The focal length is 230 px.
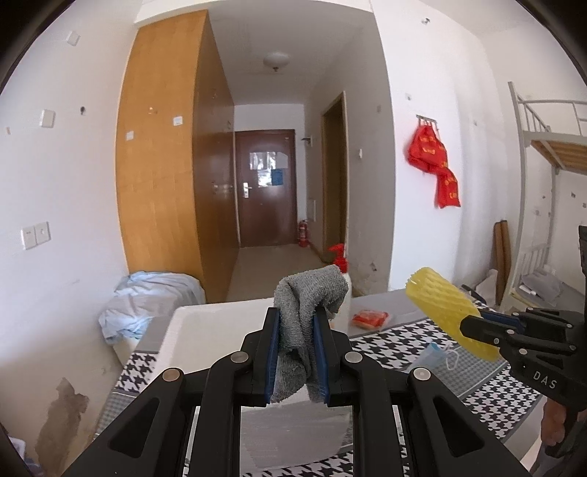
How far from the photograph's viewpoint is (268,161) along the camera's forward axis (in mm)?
3553

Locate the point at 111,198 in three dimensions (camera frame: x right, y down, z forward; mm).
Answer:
(-1182, -366, 1065)

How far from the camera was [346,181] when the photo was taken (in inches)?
82.48

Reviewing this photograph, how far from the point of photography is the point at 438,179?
1.320 m

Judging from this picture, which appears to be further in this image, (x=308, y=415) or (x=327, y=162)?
(x=327, y=162)

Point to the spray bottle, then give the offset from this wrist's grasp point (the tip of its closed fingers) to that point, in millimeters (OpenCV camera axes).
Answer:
(339,257), offset (82, -31, 282)

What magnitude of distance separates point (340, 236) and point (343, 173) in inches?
34.23

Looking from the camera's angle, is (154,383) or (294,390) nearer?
(154,383)

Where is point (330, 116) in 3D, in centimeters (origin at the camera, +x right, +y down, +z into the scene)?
(43.8, -170.9, 238.9)

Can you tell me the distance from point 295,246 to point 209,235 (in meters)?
2.339

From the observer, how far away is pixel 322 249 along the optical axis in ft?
10.135

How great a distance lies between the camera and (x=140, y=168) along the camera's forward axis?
1109 mm

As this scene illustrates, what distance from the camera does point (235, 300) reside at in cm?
210.6

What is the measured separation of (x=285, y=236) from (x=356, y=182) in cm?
224.7

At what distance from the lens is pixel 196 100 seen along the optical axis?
1096mm

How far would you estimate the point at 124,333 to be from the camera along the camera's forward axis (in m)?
0.866

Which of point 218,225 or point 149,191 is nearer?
point 149,191

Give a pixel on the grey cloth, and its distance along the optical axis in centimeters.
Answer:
(306, 319), 11.4 centimeters

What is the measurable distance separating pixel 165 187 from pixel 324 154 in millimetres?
2038
